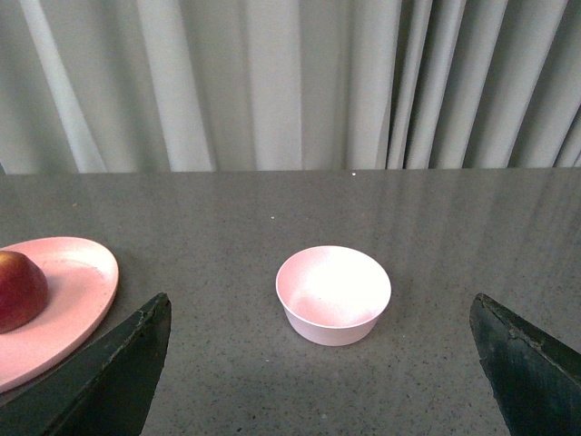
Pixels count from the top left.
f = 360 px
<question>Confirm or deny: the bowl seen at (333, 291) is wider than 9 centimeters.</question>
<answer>yes</answer>
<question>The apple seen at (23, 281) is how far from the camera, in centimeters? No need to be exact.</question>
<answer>39 centimeters</answer>
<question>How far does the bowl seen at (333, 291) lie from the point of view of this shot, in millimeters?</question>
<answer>442 millimeters</answer>
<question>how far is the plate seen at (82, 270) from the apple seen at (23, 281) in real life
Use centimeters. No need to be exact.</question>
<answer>9 centimeters</answer>
